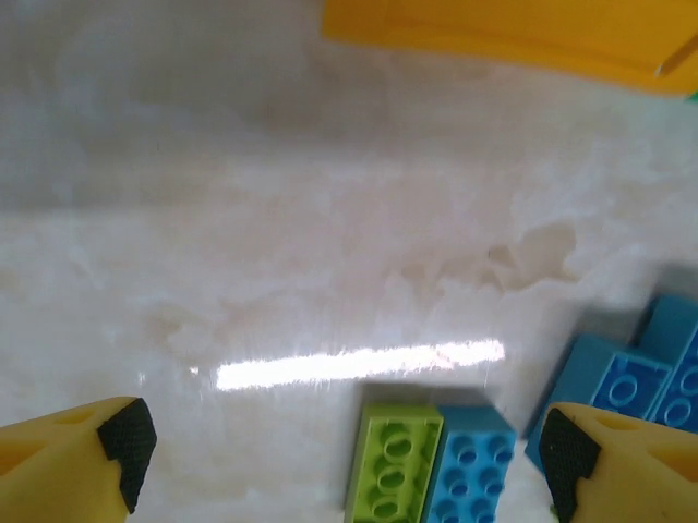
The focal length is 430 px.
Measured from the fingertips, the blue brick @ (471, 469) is 11.1 centimetres away.
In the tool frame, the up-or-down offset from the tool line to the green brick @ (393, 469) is 8.3 centimetres down.
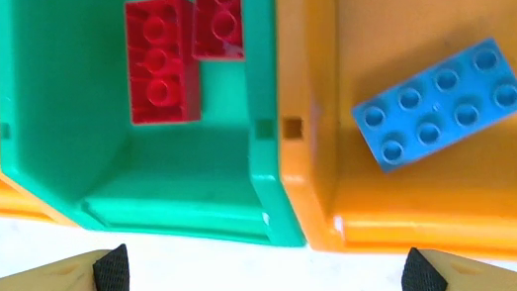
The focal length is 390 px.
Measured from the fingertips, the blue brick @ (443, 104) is 10.8 centimetres away.
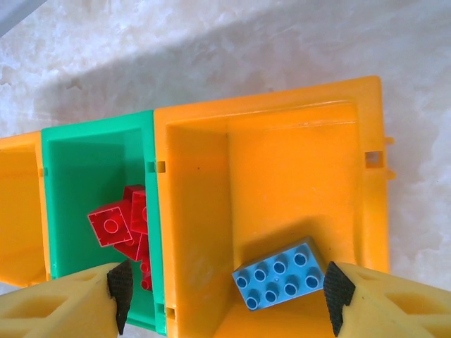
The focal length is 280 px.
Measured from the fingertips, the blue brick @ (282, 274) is 11.3 centimetres away.
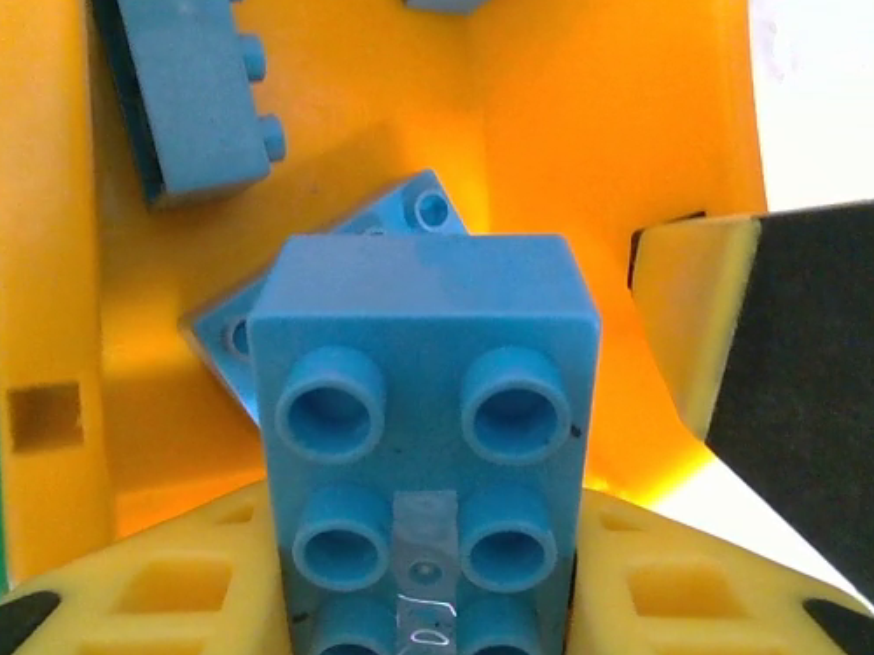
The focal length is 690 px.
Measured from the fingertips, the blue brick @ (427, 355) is 4.2 centimetres away.
